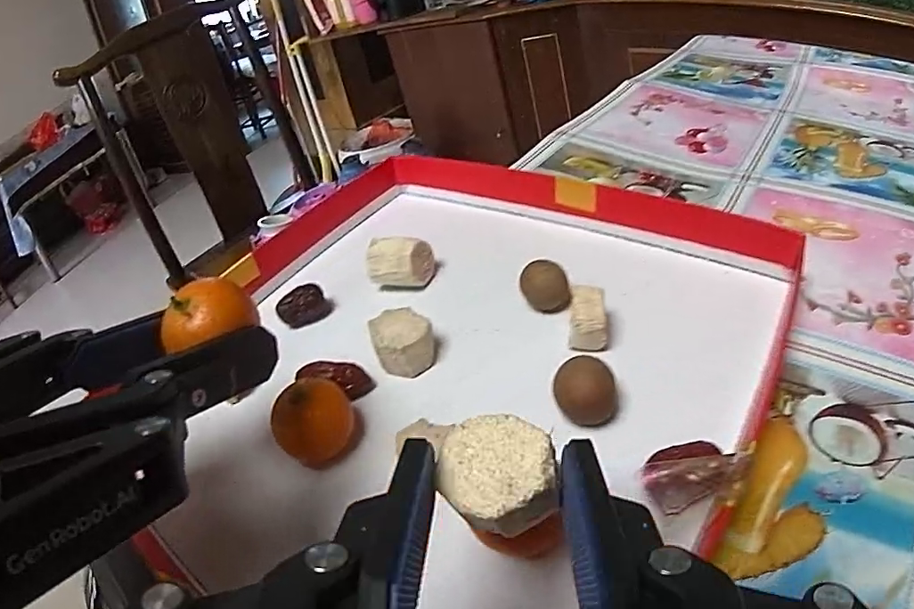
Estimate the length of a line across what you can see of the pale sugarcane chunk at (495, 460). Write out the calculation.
Real size ≈ 2.7 cm
Opposite edges: (494, 414), (499, 534)
Size in the image = √((499 - 494)² + (534 - 414)²) = 120 px
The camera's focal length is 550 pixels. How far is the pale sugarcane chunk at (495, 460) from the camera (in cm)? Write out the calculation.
Depth = focal length · real size / size in the image = 550 · 2.7 / 120 = 12.4 cm
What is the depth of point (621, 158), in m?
0.367
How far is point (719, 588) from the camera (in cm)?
6.9
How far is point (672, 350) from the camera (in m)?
0.217
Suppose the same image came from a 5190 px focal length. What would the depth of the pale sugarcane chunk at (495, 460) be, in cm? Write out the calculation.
Depth = focal length · real size / size in the image = 5190 · 2.7 / 120 = 116.8 cm
